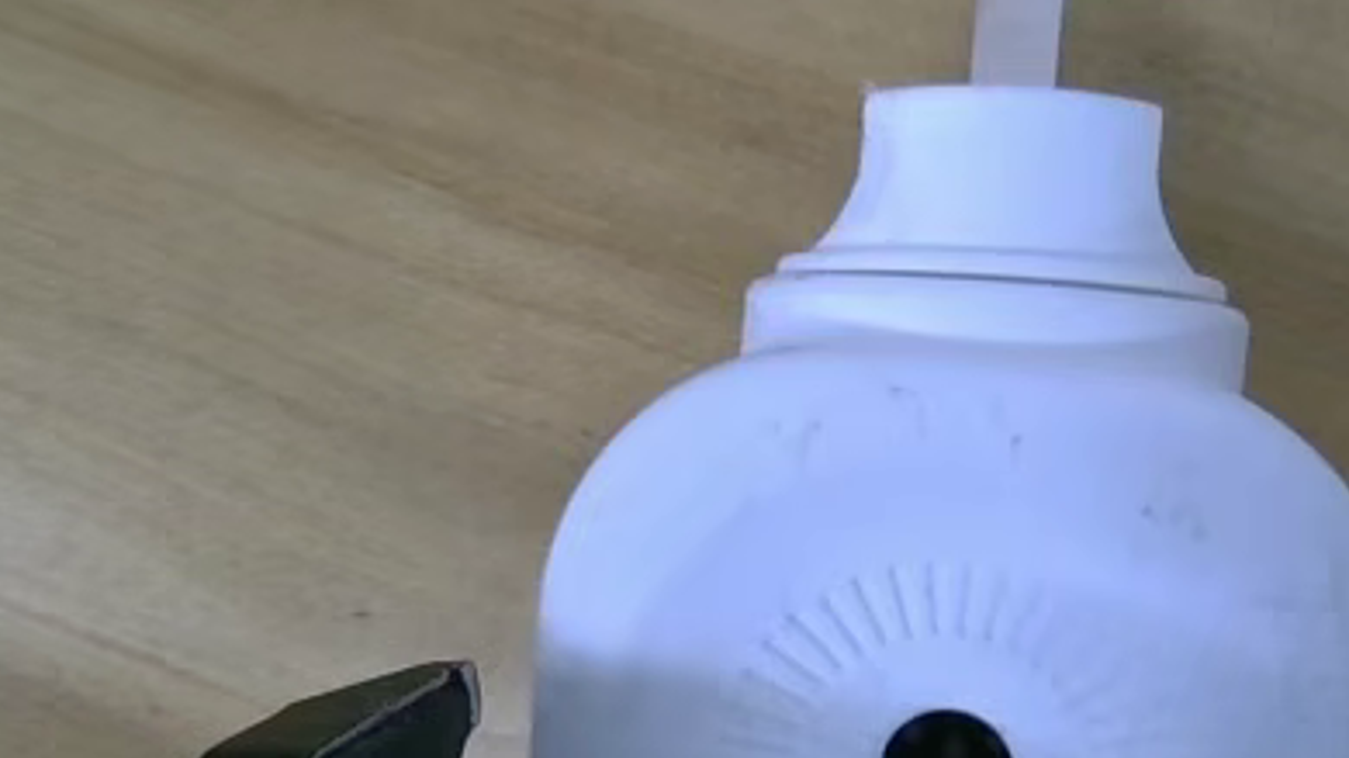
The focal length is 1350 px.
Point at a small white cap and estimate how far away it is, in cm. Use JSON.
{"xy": [987, 178], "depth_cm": 9.4}
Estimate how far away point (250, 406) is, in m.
0.139
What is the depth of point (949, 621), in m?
0.087
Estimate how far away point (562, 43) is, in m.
0.131
